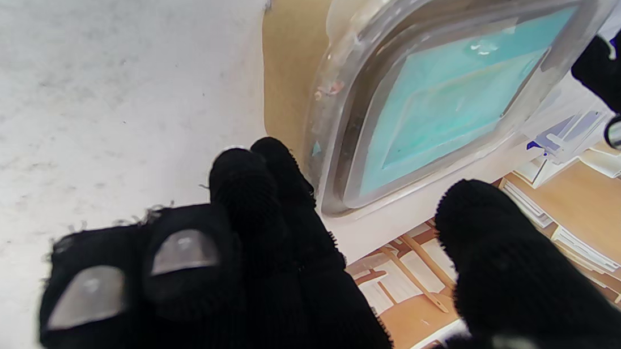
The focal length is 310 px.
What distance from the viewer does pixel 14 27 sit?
90 millimetres

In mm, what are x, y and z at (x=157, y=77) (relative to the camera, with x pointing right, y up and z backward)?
(-63, 40, -125)

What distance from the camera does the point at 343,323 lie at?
0.068 metres

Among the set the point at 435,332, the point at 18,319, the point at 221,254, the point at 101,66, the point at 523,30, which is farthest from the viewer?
the point at 435,332

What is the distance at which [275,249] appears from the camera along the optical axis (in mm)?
74

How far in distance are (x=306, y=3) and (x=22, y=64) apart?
0.328 ft

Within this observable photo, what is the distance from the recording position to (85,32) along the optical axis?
0.102 m

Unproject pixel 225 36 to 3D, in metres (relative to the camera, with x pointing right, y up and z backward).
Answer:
(-0.036, 0.059, -0.130)

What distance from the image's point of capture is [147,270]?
55 millimetres

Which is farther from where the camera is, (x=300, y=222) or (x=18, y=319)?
(x=18, y=319)

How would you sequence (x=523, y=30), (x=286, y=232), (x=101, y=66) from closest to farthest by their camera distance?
(x=286, y=232) → (x=101, y=66) → (x=523, y=30)

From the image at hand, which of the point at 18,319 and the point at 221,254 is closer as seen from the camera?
the point at 221,254

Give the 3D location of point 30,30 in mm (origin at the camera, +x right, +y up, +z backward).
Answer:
(-89, 46, -93)

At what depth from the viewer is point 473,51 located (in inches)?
5.06

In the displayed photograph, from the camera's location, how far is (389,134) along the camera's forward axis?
134mm

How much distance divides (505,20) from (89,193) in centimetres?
19.5

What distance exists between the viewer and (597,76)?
0.202 meters

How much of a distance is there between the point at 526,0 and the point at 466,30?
37 mm

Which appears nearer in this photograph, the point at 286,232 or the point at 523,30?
the point at 286,232

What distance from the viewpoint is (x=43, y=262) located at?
151mm

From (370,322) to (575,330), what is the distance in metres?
0.036

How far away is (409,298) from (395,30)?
18.87 inches

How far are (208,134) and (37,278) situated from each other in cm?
12.1
